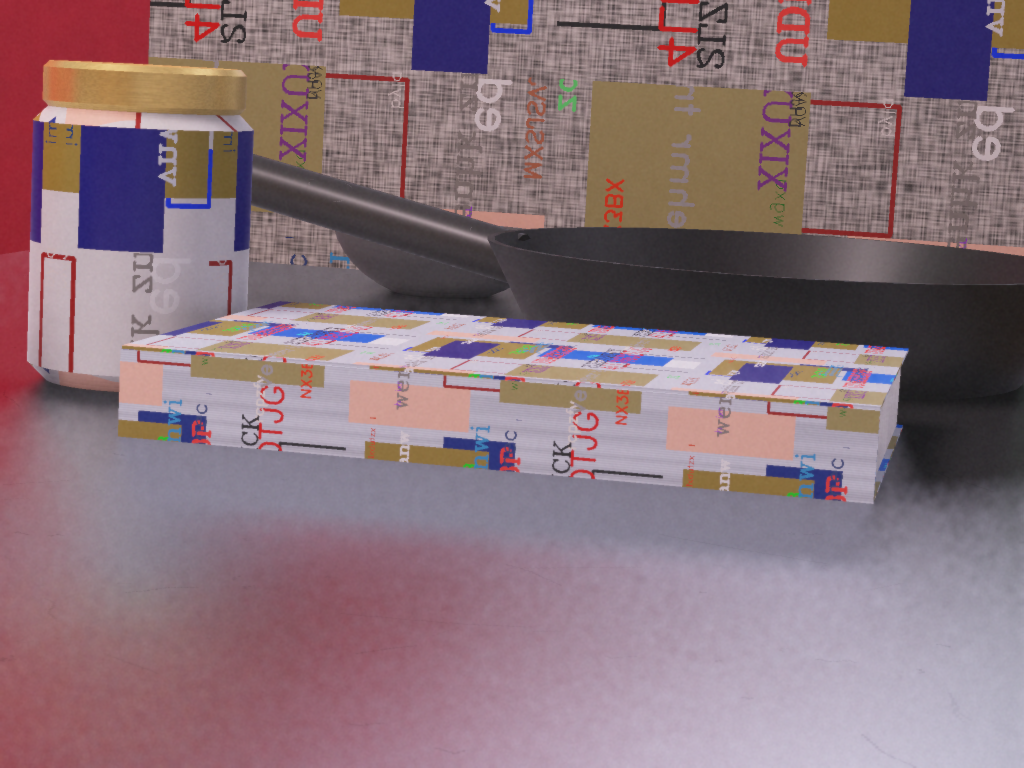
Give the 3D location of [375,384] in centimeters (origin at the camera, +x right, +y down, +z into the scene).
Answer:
(-3.9, 0.0, 67.5)

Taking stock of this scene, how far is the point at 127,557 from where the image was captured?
0.532 m

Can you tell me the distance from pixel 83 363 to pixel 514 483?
19.2cm

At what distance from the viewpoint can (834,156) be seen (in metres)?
1.385

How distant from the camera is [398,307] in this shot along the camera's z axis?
1.093 meters

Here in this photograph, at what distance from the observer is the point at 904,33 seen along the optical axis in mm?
1368

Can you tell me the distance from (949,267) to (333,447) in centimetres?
42.6

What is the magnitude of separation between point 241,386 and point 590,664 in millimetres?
250

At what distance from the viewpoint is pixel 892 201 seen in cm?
138.1

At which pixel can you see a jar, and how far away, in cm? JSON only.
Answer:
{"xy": [134, 211], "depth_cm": 76.8}

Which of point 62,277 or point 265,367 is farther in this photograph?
point 62,277

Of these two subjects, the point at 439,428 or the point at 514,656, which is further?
the point at 439,428

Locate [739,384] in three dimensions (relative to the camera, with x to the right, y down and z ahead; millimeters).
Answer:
(65, 0, 677)

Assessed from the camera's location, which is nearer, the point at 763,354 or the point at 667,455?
the point at 667,455

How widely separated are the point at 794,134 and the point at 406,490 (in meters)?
0.800

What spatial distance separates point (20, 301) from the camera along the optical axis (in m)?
1.035

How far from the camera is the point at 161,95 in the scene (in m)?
0.768

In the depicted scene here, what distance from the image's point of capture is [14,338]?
2.976 ft
